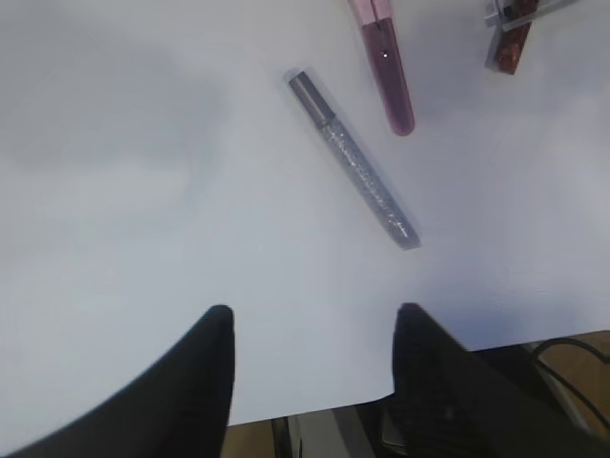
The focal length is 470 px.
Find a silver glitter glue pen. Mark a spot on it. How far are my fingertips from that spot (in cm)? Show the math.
Where the fingertips would meet: at (314, 337), depth ≈ 12.0 cm
Silver glitter glue pen: at (334, 131), depth ≈ 27.9 cm
Ahead = object depth - fingertip depth = 27.9 - 12.0 = 15.9 cm
Right of the fingertips ≈ 1.5 cm
Down from the fingertips ≈ -8.1 cm
Distance = √(ahead² + right² + down²) = √(15.9² + 1.5² + (-8.1)²) = 17.9 cm
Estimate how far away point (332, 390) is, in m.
0.318
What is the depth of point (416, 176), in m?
0.301
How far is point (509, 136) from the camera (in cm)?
30.5
